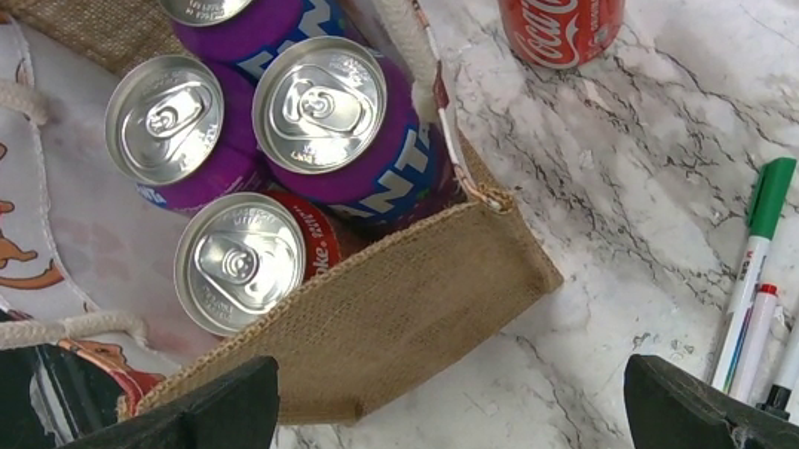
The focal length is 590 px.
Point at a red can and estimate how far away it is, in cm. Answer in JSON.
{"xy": [562, 15], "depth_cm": 26.4}
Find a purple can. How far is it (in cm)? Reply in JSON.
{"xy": [180, 128], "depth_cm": 22.6}
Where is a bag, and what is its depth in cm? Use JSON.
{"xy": [394, 314], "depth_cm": 21.2}
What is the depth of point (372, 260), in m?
0.166
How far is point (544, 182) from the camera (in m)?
0.315
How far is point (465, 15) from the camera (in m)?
0.336
